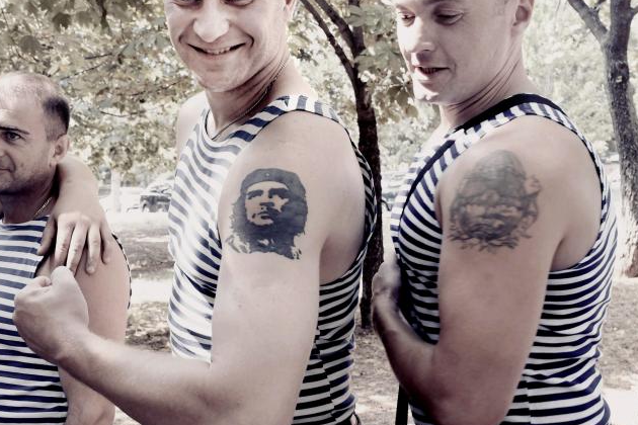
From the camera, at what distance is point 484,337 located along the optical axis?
6.05 ft

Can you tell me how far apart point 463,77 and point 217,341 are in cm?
106

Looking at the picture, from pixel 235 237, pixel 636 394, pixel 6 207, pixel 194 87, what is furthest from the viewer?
pixel 194 87

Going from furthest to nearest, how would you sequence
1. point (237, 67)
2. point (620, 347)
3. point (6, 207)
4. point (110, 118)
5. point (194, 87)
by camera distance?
point (110, 118), point (194, 87), point (620, 347), point (6, 207), point (237, 67)

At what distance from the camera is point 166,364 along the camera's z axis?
1547 millimetres

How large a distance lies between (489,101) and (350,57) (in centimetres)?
774

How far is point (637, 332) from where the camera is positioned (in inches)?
431

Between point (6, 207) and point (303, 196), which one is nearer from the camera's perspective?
point (303, 196)

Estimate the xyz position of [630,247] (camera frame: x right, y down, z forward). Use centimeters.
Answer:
(525, 58, 1371)

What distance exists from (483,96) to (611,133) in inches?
1569

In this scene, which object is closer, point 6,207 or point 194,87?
point 6,207

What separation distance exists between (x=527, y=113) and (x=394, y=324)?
631 mm

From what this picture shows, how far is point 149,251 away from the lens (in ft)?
70.3

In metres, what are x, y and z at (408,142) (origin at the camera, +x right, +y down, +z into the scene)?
(5.28, -4.18, 46.82)

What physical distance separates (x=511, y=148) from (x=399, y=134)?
143 feet

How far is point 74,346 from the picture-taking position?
1626 millimetres

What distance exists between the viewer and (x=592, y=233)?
6.35 feet

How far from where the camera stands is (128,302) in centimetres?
275

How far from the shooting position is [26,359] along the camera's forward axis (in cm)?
260

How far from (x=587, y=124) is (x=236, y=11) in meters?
39.2

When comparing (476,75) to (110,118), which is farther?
(110,118)

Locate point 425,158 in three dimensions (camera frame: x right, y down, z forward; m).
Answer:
(0.29, -0.15, 2.14)

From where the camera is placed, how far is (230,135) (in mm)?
1939
